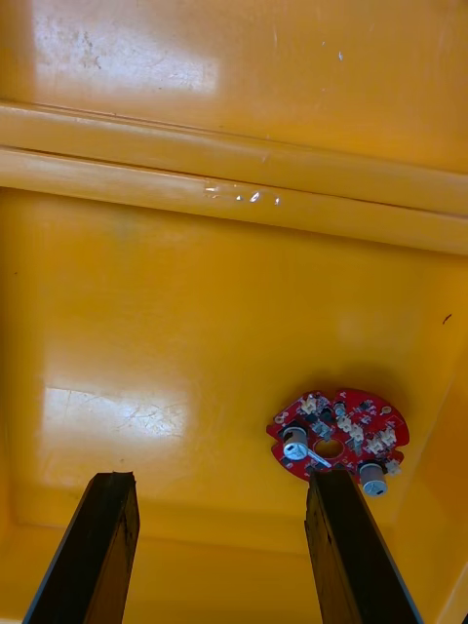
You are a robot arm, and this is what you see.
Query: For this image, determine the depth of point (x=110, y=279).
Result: around 23.4 cm
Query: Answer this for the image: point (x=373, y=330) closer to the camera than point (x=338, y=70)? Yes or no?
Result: no
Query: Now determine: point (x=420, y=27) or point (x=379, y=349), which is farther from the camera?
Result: point (x=379, y=349)
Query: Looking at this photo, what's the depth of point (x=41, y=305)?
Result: around 24.1 cm
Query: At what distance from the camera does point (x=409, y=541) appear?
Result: around 28.0 cm
